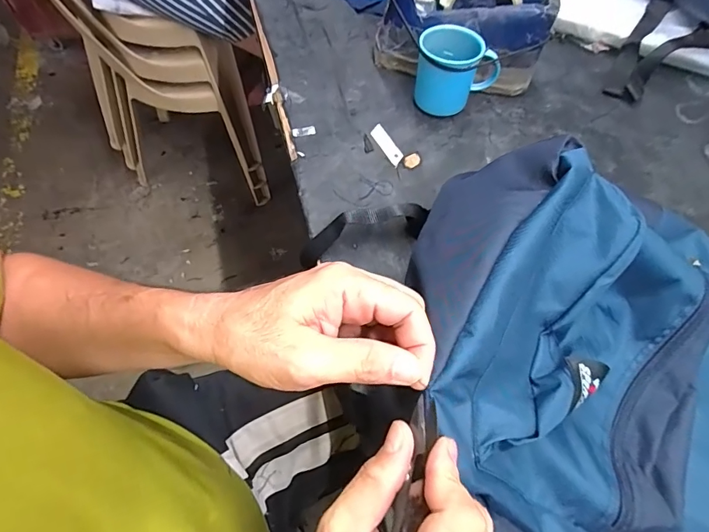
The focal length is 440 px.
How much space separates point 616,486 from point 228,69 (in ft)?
3.472

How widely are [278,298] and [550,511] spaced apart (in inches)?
9.76

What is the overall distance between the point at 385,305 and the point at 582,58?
23.12 inches

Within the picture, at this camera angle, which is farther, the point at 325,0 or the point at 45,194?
the point at 45,194

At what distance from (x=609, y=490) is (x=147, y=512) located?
307 mm

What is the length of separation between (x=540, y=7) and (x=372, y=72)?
0.214m

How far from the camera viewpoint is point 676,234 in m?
0.428

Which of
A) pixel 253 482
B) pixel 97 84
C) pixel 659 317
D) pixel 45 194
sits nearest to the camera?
pixel 659 317

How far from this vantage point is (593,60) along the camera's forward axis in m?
0.630

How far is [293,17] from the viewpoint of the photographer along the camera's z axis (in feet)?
2.067

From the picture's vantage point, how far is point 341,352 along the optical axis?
0.779ft

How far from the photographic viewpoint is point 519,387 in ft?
0.999

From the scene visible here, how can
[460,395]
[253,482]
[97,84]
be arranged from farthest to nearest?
[97,84] > [253,482] > [460,395]

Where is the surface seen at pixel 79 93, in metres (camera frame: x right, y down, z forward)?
(-1.043, -0.653, 1.656)

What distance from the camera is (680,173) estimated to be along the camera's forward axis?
549 mm

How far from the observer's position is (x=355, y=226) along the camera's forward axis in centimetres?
45.0

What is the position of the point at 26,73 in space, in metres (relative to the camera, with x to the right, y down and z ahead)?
(-1.257, -0.739, 1.673)

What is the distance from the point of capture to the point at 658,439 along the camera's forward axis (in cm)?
34.5

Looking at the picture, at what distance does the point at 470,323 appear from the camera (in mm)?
272

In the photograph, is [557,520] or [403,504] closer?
[403,504]

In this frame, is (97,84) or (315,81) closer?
(315,81)

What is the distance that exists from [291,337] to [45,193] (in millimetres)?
1539

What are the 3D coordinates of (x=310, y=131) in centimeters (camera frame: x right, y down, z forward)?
(-5.4, -16.6, 53.8)
